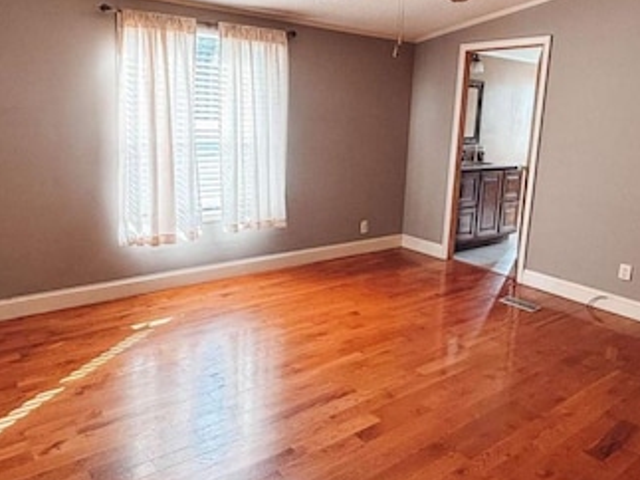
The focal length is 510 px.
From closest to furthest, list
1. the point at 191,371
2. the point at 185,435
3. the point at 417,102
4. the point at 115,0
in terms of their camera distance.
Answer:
the point at 185,435, the point at 191,371, the point at 115,0, the point at 417,102

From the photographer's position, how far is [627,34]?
336 centimetres

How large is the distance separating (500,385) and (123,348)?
209 centimetres

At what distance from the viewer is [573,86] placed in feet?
12.2

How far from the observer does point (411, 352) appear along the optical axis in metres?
2.99

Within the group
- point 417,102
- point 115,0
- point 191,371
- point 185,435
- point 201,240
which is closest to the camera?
point 185,435

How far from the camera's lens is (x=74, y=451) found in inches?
82.9

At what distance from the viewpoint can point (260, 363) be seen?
112 inches

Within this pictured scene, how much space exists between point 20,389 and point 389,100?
150 inches

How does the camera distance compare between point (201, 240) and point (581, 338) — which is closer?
point (581, 338)

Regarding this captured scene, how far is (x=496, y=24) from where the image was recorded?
4.22 meters

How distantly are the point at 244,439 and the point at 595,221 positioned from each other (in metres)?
2.99

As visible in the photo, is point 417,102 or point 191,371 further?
point 417,102

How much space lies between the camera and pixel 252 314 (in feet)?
11.6

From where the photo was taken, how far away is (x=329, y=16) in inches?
161

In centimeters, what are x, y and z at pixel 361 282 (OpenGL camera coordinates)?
(36, -34, -426)

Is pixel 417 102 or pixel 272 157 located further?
pixel 417 102

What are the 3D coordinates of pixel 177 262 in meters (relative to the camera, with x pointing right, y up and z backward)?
(-1.09, -0.16, -4.02)

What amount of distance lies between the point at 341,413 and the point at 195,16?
9.60 ft

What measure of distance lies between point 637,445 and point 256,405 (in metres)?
1.68

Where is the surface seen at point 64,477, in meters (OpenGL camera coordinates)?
(-0.93, -0.86, -1.96)

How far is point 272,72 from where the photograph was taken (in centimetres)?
403

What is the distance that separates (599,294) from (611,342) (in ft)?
2.18
